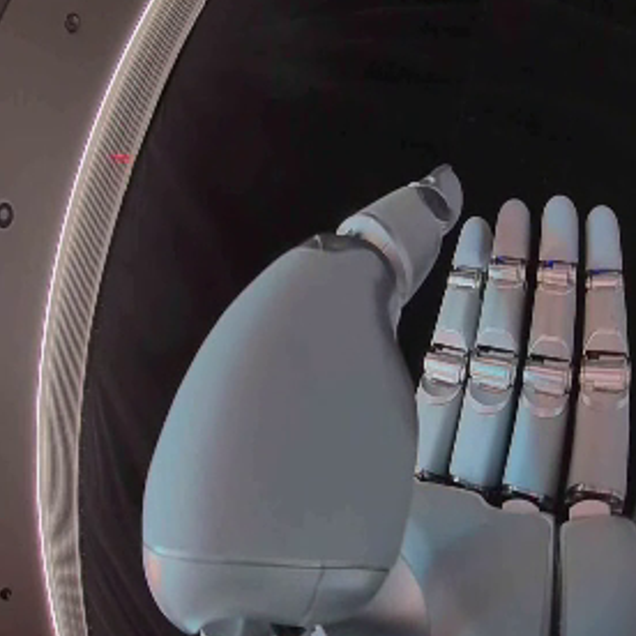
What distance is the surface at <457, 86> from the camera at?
483 mm
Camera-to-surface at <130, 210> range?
1114 mm
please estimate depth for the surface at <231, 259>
755 mm
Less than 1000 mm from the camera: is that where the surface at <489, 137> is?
yes
